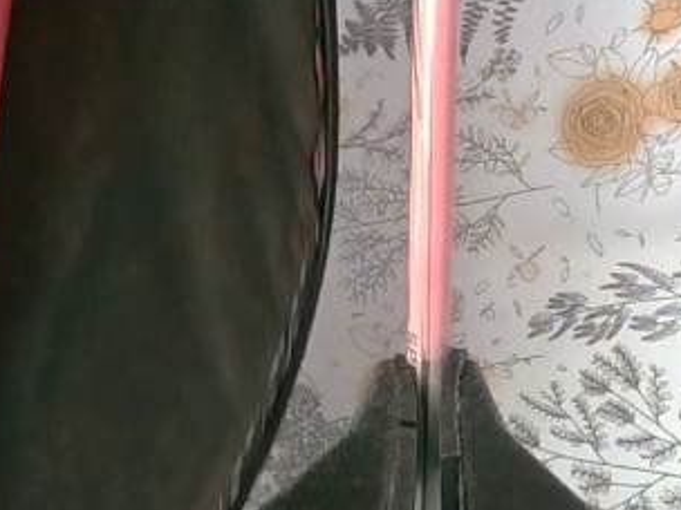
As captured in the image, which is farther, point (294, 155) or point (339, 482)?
point (294, 155)

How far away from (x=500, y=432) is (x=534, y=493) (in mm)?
20

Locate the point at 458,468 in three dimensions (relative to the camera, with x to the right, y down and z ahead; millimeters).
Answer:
(13, 24, 96)

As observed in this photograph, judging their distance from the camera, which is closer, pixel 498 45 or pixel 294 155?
pixel 294 155

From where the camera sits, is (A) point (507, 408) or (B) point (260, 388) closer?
(B) point (260, 388)

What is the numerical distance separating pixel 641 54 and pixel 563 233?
0.089 metres

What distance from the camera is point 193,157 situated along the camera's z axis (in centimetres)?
26.0

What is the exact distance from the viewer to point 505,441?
0.340ft

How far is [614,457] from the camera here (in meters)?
0.375

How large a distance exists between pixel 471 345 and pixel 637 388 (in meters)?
0.084

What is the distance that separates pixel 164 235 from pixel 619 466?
0.743 feet

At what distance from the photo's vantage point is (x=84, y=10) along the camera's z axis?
0.840ft

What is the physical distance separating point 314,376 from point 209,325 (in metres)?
0.221

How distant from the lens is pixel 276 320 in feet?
0.841

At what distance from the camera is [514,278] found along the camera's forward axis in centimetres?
41.5

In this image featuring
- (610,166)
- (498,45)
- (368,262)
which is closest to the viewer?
(610,166)

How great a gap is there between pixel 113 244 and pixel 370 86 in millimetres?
237

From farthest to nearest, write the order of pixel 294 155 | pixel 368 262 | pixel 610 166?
pixel 368 262, pixel 610 166, pixel 294 155

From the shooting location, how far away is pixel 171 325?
265 mm

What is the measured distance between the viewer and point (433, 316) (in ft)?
0.448

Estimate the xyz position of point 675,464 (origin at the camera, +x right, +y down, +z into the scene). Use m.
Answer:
(0.142, 0.089, 0.359)

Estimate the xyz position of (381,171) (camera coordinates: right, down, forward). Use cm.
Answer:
(2.2, -4.4, 46.7)

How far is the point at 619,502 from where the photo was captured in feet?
1.218
